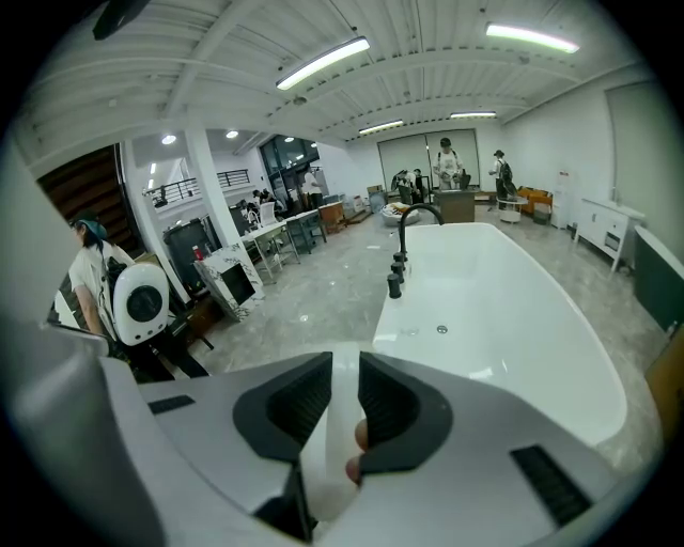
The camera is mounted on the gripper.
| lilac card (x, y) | not in view |
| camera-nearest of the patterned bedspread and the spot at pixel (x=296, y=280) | not in this picture |
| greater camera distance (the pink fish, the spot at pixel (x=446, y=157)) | pink fish not visible |
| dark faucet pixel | (x=402, y=240) |
